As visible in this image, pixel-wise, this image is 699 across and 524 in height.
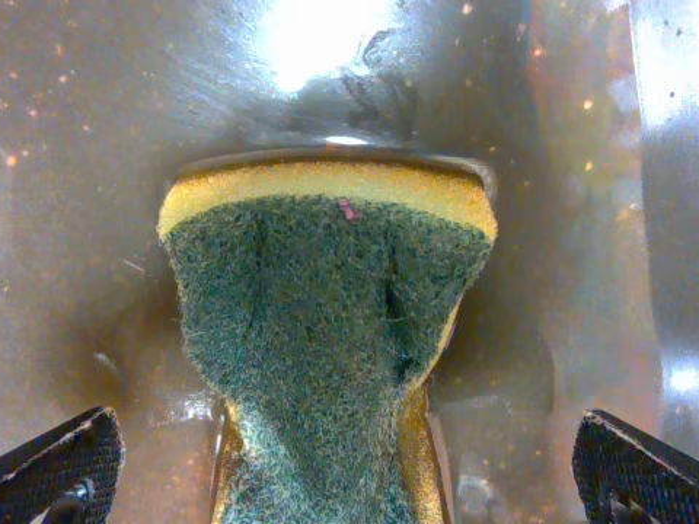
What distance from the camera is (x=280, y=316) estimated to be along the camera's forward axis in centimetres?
8.1

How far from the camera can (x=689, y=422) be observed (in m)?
0.108

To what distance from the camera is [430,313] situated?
0.264 feet

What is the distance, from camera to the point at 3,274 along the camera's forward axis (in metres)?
0.094

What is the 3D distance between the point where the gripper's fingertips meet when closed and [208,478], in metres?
0.038

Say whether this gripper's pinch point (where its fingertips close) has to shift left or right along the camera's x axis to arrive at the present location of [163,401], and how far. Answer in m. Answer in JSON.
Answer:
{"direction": "left", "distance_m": 0.040}

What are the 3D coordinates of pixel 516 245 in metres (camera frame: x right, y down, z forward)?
(0.034, -0.003, 0.096)

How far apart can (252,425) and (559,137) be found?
79 millimetres

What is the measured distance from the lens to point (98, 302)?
0.316 ft

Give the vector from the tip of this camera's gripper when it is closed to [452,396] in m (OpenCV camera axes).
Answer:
(0.024, -0.005, 0.010)

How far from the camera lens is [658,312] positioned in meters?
0.101

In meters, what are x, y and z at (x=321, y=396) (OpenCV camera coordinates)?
(-0.005, 0.024, 0.083)

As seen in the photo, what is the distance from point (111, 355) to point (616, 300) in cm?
10.8

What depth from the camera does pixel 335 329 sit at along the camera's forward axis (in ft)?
0.264

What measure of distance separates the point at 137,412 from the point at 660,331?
11.5 centimetres

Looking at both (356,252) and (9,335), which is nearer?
(356,252)

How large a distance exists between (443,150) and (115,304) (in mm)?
73

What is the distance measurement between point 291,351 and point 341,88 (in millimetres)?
49

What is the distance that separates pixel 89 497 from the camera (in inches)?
3.33

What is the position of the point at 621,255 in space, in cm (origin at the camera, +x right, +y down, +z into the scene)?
(5.6, -0.1, 9.7)

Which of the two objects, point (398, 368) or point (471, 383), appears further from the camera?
point (471, 383)

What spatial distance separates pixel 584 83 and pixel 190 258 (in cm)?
7.8

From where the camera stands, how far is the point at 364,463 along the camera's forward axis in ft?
0.283
